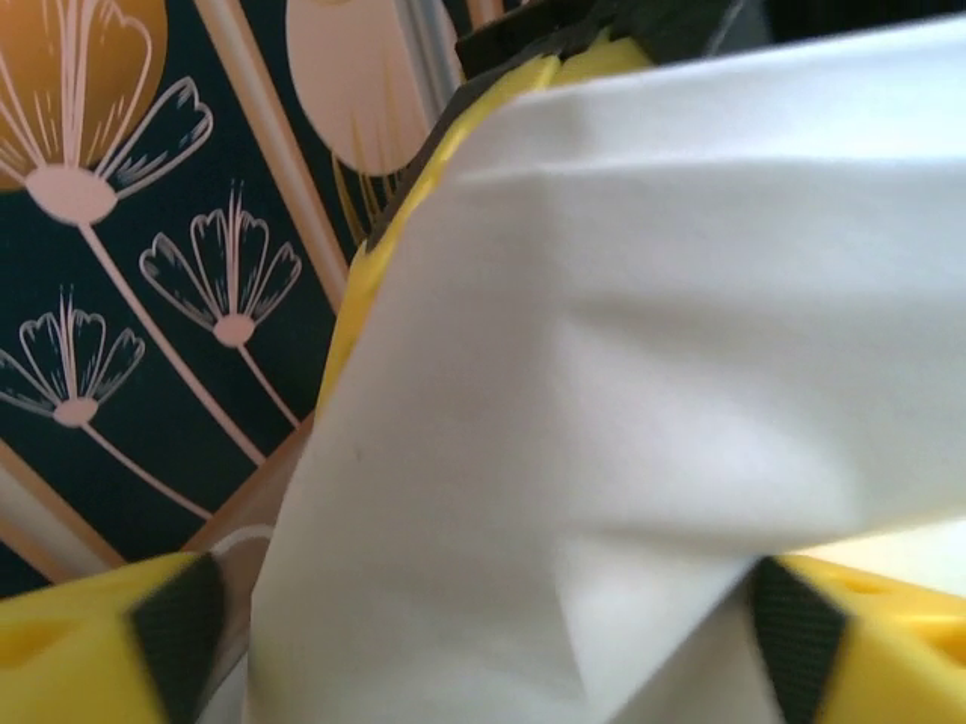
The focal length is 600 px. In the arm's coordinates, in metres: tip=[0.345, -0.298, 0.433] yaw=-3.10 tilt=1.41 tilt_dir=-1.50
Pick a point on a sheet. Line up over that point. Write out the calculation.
Sheet: at (604, 377)
Spot straight below the gripper: (489, 582)
Offset right in the image ≈ 0.022 m
Offset up in the image ≈ 0.000 m
Image right, in the arm's axes = (cos(yaw), sin(yaw)) = (cos(-3.10), sin(-3.10)) = (-0.999, -0.042)
Image up, in the arm's axes = (-sin(yaw), cos(yaw)) = (0.042, -0.999)
Move = offset right · image right + offset up · image up = 0.022 · (-0.999, -0.042) + 0.000 · (0.042, -0.999) = (-0.022, -0.001) m
Target = tip + move = (0.345, -0.298) + (-0.022, -0.001) = (0.323, -0.299) m
Length of the move = √((-0.022)² + (-0.001)²) = 0.022 m
Already lined up (within 0.02 m)? 0.022 ≥ 0.02, so no
